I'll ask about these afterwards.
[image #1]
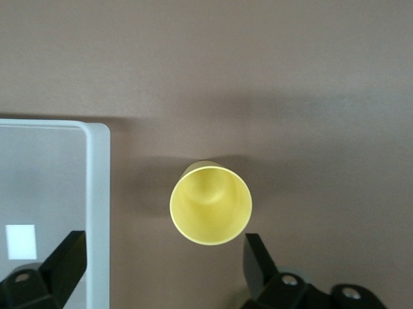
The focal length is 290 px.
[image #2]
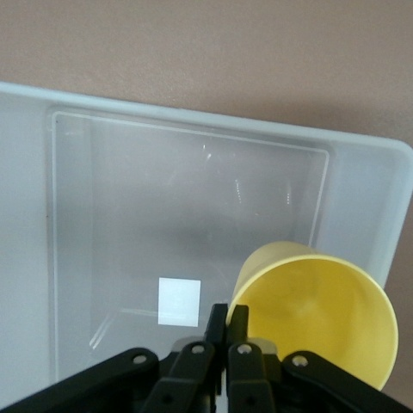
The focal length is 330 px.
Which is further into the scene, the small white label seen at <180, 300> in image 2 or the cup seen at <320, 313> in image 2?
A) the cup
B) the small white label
B
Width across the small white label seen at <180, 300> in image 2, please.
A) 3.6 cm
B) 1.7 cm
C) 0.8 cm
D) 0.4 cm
A
